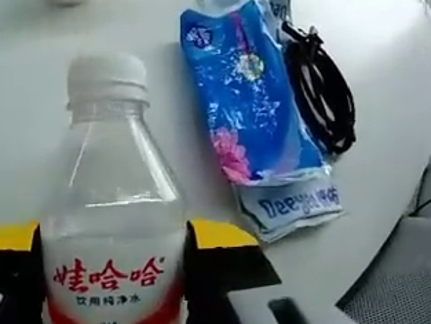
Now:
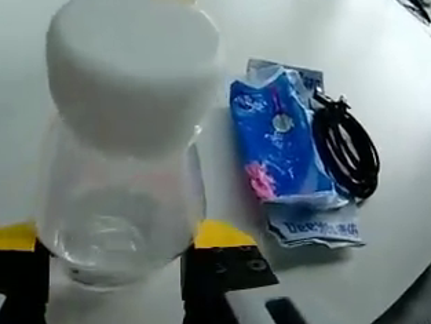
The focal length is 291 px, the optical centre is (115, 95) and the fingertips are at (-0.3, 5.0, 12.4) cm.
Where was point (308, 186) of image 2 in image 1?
[288, 155]
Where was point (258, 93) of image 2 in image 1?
[215, 24]
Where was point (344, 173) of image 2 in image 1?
[321, 123]
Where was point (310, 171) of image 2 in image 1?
[290, 135]
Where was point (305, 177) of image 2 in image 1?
[283, 143]
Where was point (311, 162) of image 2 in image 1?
[291, 120]
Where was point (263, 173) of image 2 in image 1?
[234, 143]
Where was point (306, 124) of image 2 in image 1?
[281, 69]
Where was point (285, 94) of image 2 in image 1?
[255, 29]
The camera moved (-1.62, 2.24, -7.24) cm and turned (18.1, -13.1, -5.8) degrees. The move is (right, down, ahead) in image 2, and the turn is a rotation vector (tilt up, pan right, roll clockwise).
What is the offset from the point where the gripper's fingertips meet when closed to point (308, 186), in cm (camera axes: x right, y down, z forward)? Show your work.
Match in image 1: (288, 155)
Lens distortion: noticeable, but triangulation still works here
Without the rotation = (288, 155) rotated by (-18.1, 13.1, 5.8) degrees = (419, 317)
Shift in y = 317 − 186 = 131 px
Pixels from centre = 317 − 95 = 222 px
Depth = (focal length × move down − pixels from centre × move ahead) / shift = (291 × 2.24 − 222 × (-7.24)) / 131 = (651.84 − (-1607.28)) / 131 = 2259.12 / 131 = 17.2 cm
Right of the camera ≈ 14.2 cm
Down from the camera ≈ 6.7 cm
From the fingertips = (right, down, depth) − fingertips = (14.2, 6.7, 17.2) − (-0.3, 5.0, 12.4) = (14.5, 1.7, 4.8) cm
Would the fingertips close on that exact spot? no
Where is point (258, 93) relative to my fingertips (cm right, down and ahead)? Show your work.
Match in image 1: (215, 24)
Lens distortion: too large to triangulate
Depth by eye ≈ 25.6 cm
Right of the camera ≈ 13.8 cm
Down from the camera ≈ -0.2 cm
From the fingertips = (right, down, depth) − fingertips = (13.8, -0.2, 25.6) − (-0.3, 5.0, 12.4) = (14.1, -5.2, 13.2) cm
Would the fingertips close on that exact spot? no
